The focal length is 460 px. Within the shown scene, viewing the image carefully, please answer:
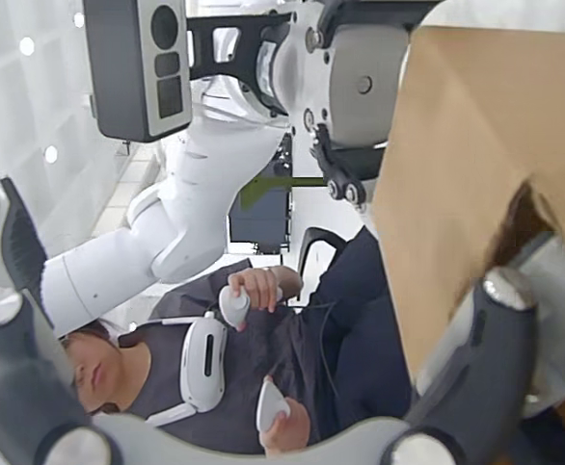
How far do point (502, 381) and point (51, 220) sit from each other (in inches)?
265.15

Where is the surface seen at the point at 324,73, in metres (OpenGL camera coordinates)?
(0.017, 0.072, -0.200)

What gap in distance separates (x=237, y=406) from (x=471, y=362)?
84.7 cm

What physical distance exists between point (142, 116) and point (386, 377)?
25.63 inches

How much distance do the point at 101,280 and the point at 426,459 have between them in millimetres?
552

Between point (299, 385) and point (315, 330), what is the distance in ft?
0.330

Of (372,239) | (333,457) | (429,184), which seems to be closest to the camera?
(333,457)

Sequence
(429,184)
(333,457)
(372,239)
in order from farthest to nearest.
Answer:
(372,239)
(429,184)
(333,457)

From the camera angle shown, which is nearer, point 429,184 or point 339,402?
point 429,184

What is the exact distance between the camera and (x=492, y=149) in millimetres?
95

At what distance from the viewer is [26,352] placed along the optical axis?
7.6 cm

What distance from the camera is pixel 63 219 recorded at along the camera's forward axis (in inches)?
240.88

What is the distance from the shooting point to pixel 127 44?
16.9 cm

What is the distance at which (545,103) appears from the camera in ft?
0.336

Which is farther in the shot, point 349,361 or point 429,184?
point 349,361

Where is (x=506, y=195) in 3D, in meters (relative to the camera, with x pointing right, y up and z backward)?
(0.043, 0.007, -0.090)

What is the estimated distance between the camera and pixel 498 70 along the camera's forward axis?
0.115 metres

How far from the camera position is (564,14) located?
0.174 metres

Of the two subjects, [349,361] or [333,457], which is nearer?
[333,457]

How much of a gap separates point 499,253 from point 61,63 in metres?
7.214

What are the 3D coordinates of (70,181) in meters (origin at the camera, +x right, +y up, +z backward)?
(-3.074, 0.723, -6.427)

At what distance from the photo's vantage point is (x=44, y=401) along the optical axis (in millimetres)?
70

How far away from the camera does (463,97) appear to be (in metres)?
0.107
